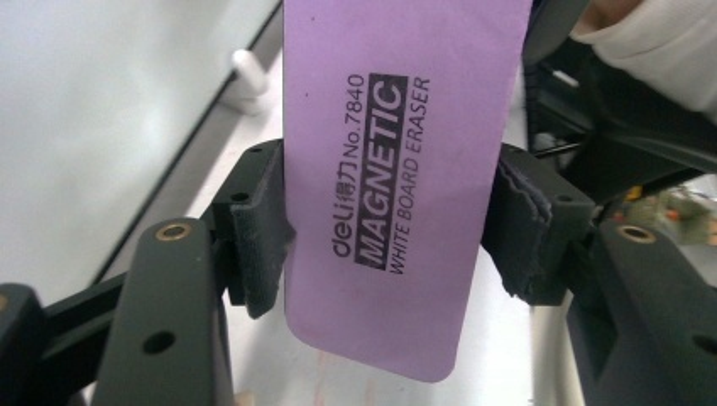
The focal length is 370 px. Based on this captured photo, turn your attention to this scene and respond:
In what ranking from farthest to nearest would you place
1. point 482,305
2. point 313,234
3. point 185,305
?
point 482,305
point 313,234
point 185,305

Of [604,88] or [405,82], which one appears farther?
[604,88]

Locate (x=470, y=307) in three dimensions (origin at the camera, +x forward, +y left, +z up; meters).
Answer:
(0.197, -0.060, -0.056)

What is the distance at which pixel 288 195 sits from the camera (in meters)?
0.10

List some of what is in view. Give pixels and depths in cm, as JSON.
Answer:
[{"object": "eraser", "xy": [398, 153], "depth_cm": 9.1}]

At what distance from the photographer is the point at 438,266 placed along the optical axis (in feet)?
0.32

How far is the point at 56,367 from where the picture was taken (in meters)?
0.06

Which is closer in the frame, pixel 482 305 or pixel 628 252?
pixel 628 252

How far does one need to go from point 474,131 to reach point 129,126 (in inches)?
4.43

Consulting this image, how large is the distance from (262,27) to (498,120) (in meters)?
0.16

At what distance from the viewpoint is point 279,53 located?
0.23 meters

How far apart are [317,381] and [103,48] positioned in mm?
143

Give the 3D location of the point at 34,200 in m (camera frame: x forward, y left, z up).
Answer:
(0.099, 0.088, 0.001)

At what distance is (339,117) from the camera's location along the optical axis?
0.301 feet

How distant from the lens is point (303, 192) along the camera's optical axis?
101mm

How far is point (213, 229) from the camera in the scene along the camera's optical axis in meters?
0.08

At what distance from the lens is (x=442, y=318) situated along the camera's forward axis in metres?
0.10

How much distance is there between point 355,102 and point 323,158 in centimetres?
1.7
